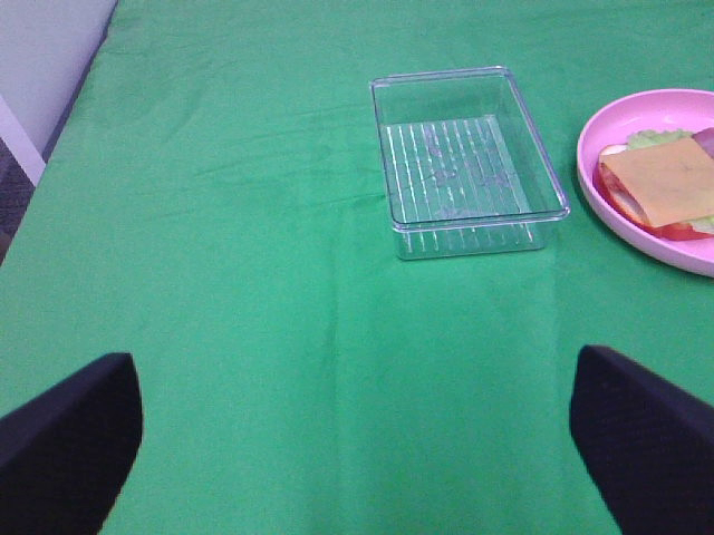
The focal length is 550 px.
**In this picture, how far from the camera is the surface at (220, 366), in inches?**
Approximately 15.5 in.

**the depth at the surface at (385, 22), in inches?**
Approximately 26.5 in.

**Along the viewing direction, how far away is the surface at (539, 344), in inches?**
Approximately 15.5 in.

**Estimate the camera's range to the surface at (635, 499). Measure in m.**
Approximately 0.099 m.

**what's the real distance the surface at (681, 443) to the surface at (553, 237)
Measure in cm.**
Approximately 38.7 cm.

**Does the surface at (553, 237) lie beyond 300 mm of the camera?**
Yes.

